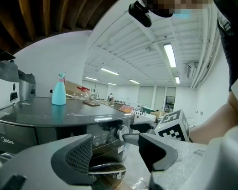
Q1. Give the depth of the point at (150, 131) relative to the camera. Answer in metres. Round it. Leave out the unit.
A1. 0.18

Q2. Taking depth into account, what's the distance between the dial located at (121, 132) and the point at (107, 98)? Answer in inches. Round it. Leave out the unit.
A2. 235

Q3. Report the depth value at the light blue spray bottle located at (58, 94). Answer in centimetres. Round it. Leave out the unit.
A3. 30

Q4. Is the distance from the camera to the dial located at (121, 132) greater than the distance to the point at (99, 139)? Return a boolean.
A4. true

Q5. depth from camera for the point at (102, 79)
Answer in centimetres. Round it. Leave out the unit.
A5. 588

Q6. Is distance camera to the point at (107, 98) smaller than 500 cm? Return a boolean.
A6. false

